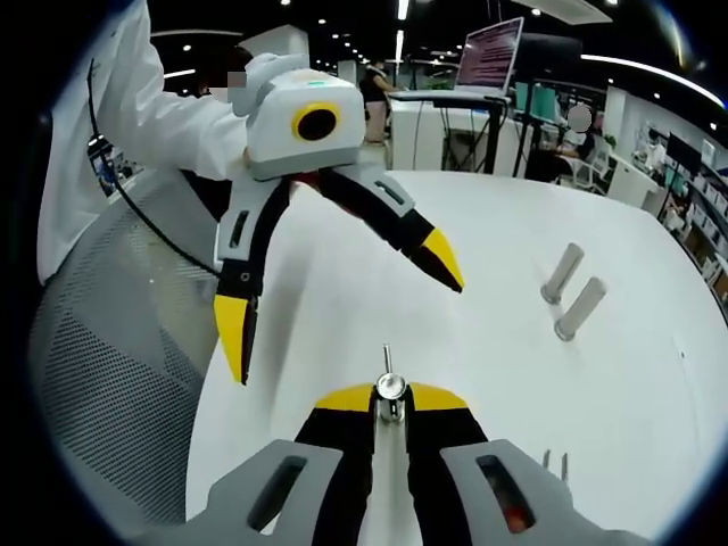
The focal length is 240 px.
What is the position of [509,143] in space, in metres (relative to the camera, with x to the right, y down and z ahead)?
(1.009, -1.047, 1.471)

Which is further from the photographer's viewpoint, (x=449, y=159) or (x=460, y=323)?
(x=449, y=159)

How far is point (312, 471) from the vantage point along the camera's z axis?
44 millimetres

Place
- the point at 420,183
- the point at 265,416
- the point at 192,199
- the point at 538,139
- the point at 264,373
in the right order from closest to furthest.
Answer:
the point at 265,416, the point at 264,373, the point at 192,199, the point at 420,183, the point at 538,139

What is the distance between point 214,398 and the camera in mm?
146

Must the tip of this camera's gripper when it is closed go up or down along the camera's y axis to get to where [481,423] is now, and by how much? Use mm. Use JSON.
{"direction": "down", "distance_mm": 38}

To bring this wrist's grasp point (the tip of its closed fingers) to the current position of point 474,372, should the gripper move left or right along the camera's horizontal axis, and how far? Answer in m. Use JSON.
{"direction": "right", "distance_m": 0.068}

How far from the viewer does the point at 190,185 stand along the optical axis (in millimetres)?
194

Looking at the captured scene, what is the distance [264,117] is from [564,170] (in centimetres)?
242.1

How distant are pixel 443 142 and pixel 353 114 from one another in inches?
73.41

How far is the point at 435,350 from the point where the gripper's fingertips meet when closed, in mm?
68

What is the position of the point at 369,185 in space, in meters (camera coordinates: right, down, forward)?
(-0.007, -0.065, 0.161)

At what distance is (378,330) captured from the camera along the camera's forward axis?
19.6 centimetres

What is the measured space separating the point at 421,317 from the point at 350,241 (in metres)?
0.133

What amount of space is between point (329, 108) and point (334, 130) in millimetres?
17

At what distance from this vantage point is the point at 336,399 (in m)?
0.090

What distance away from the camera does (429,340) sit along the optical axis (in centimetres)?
18.7

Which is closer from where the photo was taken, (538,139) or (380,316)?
(380,316)

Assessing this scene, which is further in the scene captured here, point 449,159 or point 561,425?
point 449,159

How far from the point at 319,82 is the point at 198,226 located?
8.06 inches

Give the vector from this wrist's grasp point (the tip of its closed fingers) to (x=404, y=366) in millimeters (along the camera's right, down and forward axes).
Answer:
(15, 4, 46)

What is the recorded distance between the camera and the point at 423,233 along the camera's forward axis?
0.538ft

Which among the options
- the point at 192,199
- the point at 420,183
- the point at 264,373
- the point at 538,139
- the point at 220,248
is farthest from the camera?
the point at 538,139

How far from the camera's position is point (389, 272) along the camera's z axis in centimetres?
24.4

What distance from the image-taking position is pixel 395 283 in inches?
9.15

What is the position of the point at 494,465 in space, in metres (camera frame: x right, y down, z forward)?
(0.031, 0.050, 0.045)
